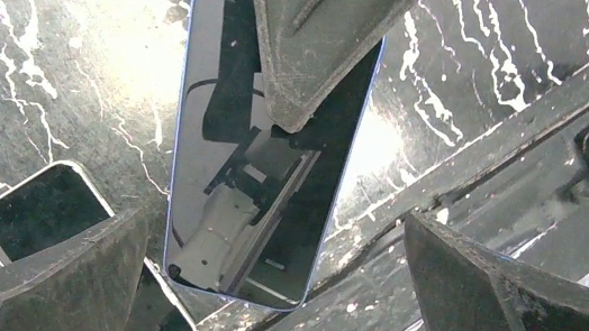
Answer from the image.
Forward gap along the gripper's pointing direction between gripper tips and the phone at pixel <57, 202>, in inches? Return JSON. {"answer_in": 2.9}
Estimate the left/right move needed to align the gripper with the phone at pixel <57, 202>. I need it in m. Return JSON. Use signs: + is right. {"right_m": -0.135}
